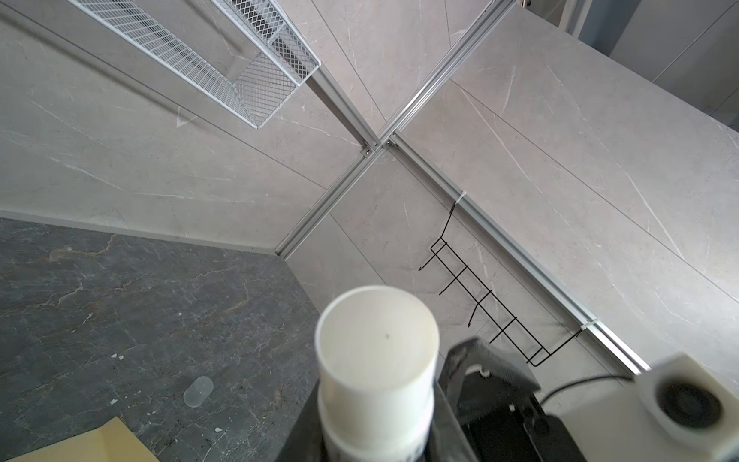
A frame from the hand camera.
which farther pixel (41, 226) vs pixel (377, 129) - Pixel (377, 129)
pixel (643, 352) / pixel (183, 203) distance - 38 inches
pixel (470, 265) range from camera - 28 inches
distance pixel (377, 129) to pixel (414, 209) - 9 inches
